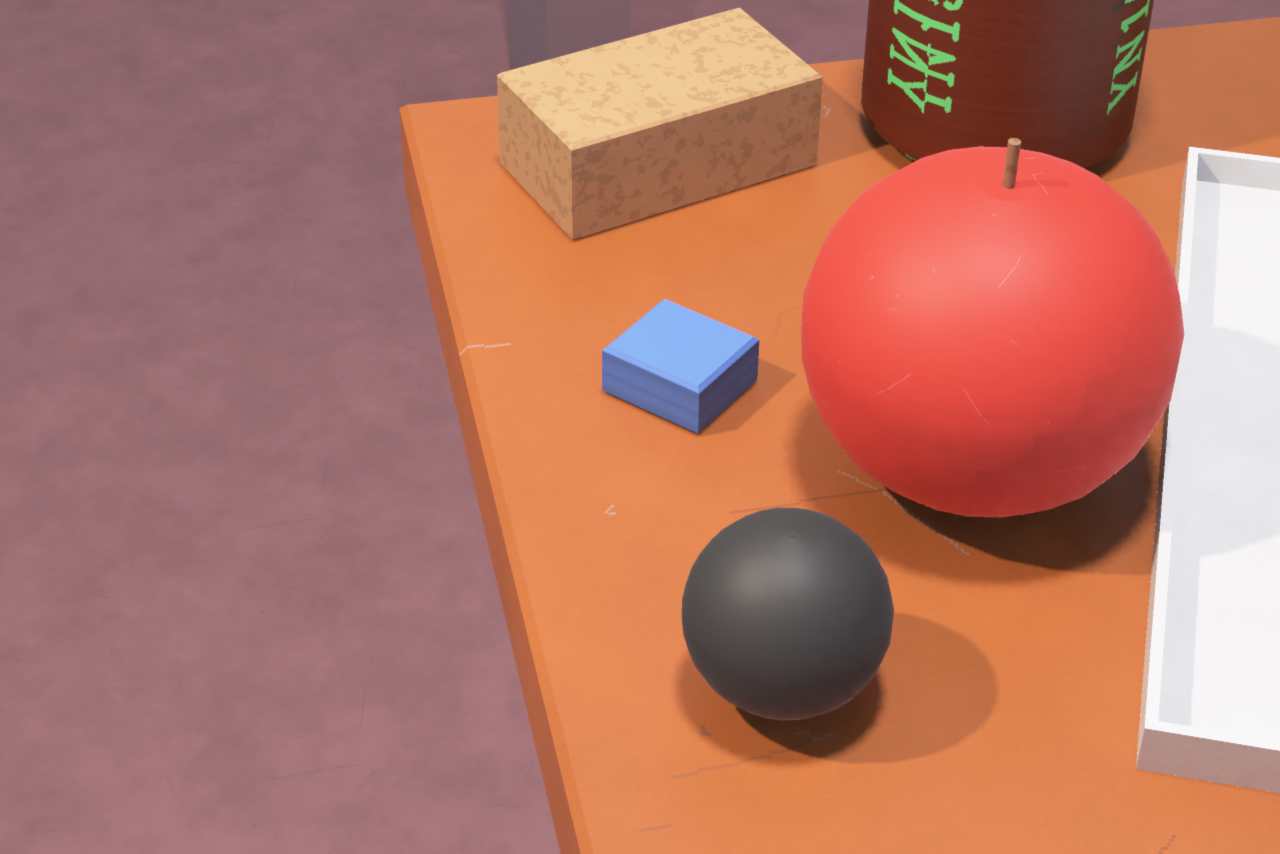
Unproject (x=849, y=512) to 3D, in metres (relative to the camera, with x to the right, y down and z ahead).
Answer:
(0.044, 0.018, 0.484)

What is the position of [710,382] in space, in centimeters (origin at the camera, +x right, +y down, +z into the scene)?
(1.5, -1.0, 49.8)

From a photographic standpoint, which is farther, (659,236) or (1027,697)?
(659,236)

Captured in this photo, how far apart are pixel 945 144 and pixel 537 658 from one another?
0.193 m

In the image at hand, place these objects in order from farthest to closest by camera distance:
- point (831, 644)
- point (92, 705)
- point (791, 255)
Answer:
point (92, 705), point (791, 255), point (831, 644)

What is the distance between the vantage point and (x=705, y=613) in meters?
0.419

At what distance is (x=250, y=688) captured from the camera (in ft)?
5.707

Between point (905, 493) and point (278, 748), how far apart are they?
1.287 metres

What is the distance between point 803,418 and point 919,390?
0.225 feet

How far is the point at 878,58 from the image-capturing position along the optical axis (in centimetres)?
57.7

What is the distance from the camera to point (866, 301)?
17.61 inches

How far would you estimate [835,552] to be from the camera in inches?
16.44

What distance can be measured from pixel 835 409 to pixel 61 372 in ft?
5.486

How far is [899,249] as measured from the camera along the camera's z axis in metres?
0.446

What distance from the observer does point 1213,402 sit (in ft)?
1.669

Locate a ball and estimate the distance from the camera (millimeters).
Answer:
[787, 613], 411 millimeters

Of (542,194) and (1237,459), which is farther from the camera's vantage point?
(542,194)

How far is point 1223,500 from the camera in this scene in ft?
1.585
